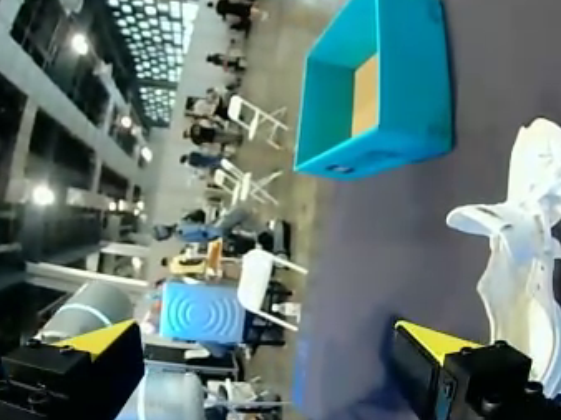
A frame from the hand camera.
Is the spot at (14, 108) or the spot at (108, 253) the nearer one?
(1) the spot at (108, 253)
(2) the spot at (14, 108)
Answer: (2)
Where along the depth axis is the spot at (68, 279), counting from the camera?
(1) 7.54 metres
(2) 3.78 metres
(3) 2.67 metres
(4) 5.34 metres
Answer: (4)
Depth to the spot at (450, 148), please.
(1) 0.68 metres
(2) 1.37 metres
(3) 0.48 metres
(4) 0.97 metres
Answer: (3)
I'd like the distance from the camera to the spot at (178, 108).
(1) 13.68 metres
(2) 28.57 metres
(3) 6.55 metres
(4) 59.67 metres
Answer: (3)
Which of the spot at (40, 374) and the spot at (176, 291) is the camera farther from?
(1) the spot at (176, 291)
(2) the spot at (40, 374)
Answer: (1)
How distant is the spot at (14, 108) from the spot at (450, 148)?
(1) 11.04 metres
(2) 5.92 metres
Answer: (2)
